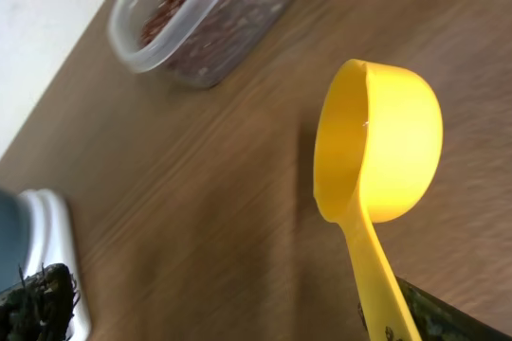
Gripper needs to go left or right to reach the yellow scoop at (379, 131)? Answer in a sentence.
The yellow scoop at (379, 131) lies to the gripper's right.

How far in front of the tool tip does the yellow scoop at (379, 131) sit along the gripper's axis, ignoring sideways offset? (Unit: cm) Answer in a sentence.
In the pointing direction, the distance still to close between the jaws and the yellow scoop at (379, 131) is 3.6cm.

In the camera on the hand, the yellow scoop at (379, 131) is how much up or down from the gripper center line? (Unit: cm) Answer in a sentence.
Measured in the wrist cam image, the yellow scoop at (379, 131)'s vertical distance from the end effector's aim line is 3.8cm up.

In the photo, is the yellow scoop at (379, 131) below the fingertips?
No.

